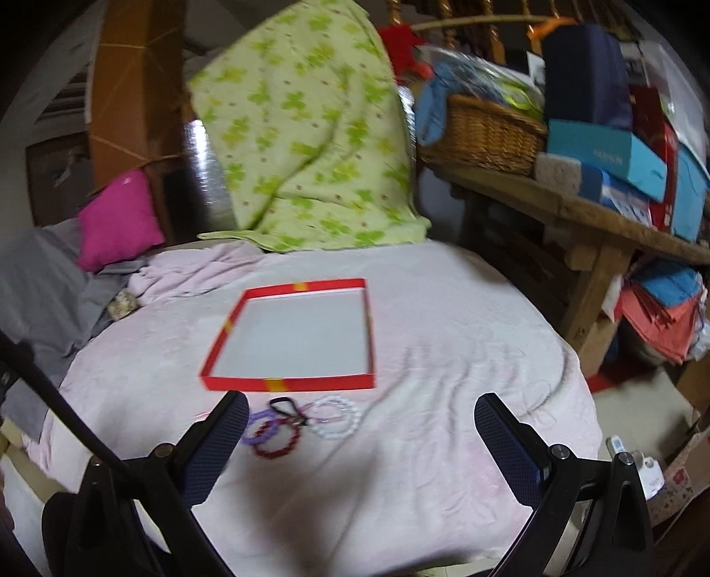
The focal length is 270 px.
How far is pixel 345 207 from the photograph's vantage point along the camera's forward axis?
933 mm

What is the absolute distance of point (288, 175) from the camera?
0.926 meters

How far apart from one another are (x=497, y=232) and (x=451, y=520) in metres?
1.025

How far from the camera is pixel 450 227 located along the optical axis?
3.873ft

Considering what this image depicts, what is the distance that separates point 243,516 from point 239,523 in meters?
0.011

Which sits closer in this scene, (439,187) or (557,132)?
(557,132)

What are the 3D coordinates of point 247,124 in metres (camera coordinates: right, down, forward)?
(-0.448, -0.752, 0.832)

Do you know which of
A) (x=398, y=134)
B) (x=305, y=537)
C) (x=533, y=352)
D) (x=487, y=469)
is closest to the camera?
(x=305, y=537)

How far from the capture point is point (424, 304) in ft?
1.756

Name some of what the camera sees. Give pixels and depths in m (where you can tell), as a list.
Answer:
- wooden bench [599,227]
- white bead bracelet [335,417]
- shallow red box [289,384]: 0.355 m
- purple bead bracelet [255,428]
- red bead bracelet [275,440]

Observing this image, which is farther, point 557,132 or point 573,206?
point 557,132

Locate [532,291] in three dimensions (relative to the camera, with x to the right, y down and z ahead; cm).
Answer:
(56.8, -6.9, 76.5)

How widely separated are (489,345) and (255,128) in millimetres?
1089

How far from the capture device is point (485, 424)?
0.096m

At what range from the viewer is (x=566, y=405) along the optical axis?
29.8 centimetres

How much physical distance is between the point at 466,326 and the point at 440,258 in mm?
307

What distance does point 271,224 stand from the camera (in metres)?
0.968

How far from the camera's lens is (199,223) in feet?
3.539
